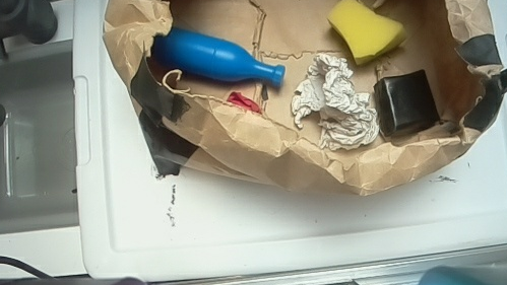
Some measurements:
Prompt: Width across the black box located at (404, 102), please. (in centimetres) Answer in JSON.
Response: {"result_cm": 4.5}

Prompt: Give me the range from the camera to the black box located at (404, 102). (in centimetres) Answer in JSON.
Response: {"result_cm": 26.7}

